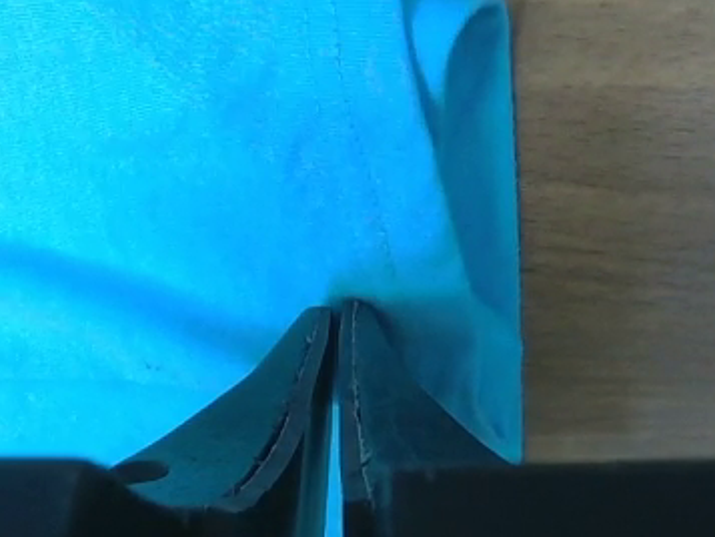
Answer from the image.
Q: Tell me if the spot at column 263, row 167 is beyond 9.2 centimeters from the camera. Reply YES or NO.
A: YES
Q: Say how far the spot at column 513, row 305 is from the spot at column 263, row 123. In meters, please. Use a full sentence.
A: As the crow flies, the spot at column 513, row 305 to the spot at column 263, row 123 is 0.056 meters.
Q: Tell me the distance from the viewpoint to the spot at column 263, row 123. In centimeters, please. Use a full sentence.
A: In this image, the depth of the spot at column 263, row 123 is roughly 14.2 centimeters.
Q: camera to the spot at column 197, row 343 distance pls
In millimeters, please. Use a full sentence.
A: In this image, the depth of the spot at column 197, row 343 is roughly 162 millimeters.
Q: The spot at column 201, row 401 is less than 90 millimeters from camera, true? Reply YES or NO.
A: NO
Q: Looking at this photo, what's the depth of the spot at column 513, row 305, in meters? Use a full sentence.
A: The spot at column 513, row 305 sits 0.142 meters from the camera.
